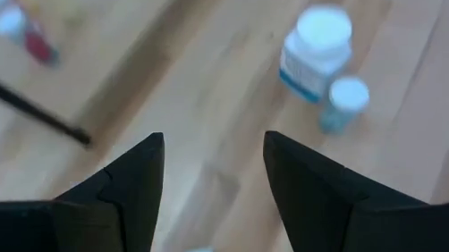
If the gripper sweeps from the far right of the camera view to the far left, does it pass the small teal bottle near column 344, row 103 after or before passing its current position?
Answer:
before
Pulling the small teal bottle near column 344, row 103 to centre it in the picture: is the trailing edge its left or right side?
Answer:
right
